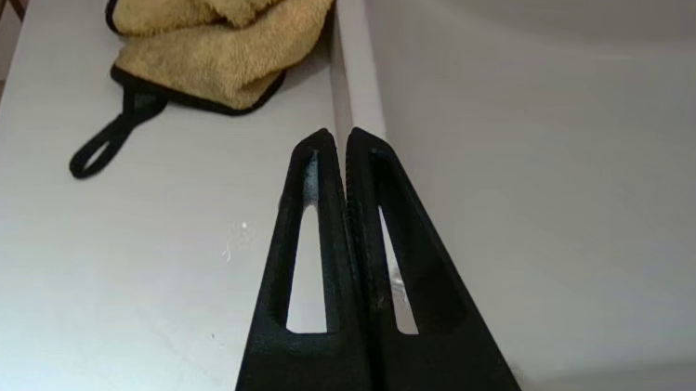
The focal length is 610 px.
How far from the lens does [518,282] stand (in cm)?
34.1

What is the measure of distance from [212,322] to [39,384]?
83 millimetres

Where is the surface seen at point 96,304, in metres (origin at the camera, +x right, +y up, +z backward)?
(-0.125, -0.054, -0.291)

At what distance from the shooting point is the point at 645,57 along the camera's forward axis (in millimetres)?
446

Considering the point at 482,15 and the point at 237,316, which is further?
the point at 482,15

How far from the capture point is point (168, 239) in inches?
12.24

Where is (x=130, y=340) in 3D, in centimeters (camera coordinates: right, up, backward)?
(-10.4, -6.9, -28.2)

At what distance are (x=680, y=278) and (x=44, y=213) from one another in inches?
13.79

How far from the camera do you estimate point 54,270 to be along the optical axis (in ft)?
0.984

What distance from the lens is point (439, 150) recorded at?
1.227 feet

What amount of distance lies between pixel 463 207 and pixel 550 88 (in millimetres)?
121

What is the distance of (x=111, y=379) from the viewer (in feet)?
0.893

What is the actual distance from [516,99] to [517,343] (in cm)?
16.6

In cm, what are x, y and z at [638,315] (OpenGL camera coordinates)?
(15.1, -6.3, -33.9)

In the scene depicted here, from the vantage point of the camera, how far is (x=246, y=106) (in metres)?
0.347

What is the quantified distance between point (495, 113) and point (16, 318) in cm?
30.3

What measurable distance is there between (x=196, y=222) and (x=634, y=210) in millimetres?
254

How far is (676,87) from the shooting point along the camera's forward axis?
17.09 inches

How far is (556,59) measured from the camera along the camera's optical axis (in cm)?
43.4
